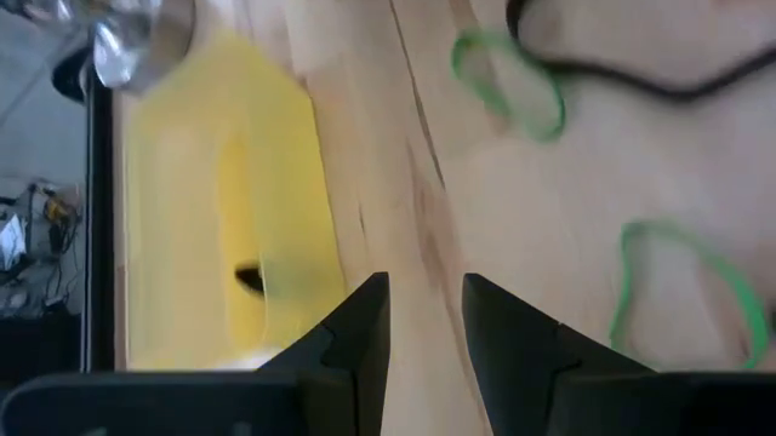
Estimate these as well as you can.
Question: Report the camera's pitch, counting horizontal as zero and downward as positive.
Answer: 56 deg

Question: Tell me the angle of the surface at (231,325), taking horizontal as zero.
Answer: 3 deg

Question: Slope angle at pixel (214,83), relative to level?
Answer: 89 deg

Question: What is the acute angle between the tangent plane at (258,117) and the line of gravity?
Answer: 5 deg

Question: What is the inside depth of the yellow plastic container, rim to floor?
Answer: 63 millimetres

